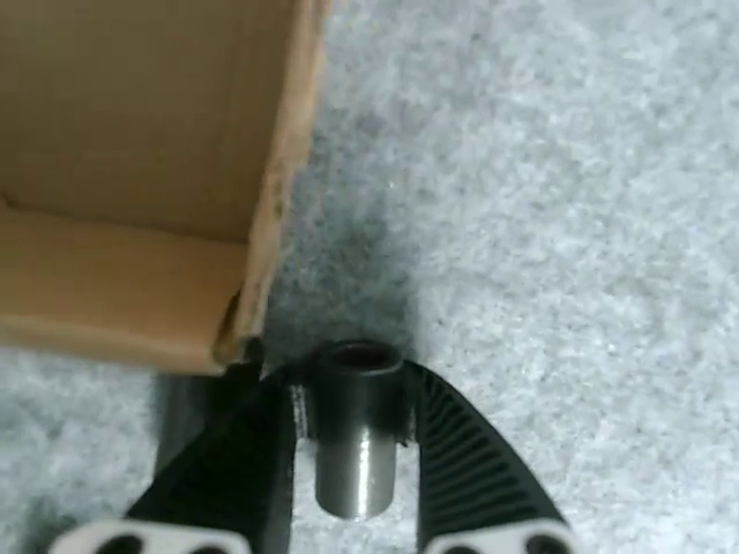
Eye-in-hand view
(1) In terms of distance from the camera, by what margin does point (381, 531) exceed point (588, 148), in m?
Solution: 0.023
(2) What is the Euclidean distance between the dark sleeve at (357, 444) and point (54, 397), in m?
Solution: 0.059
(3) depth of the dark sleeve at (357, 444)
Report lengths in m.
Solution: 0.099
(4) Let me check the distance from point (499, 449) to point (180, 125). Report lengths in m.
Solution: 0.079
